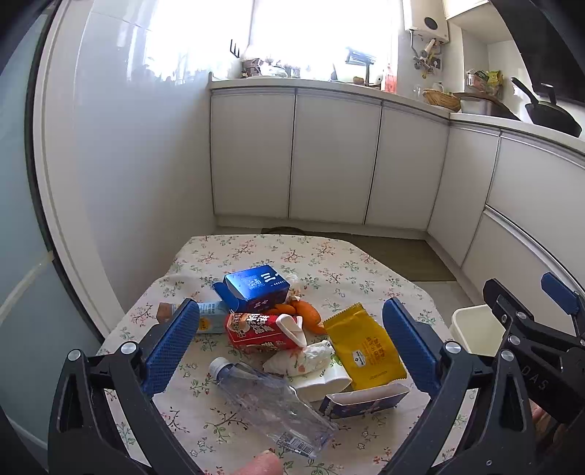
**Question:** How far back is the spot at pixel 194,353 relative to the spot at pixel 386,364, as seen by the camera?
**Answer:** 4.9 cm

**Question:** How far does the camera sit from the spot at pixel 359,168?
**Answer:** 102.1 cm

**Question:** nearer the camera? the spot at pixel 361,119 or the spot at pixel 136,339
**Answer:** the spot at pixel 136,339

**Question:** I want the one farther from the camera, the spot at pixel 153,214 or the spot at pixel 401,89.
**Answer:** the spot at pixel 401,89

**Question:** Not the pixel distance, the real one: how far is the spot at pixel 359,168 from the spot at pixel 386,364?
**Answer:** 94.8 cm

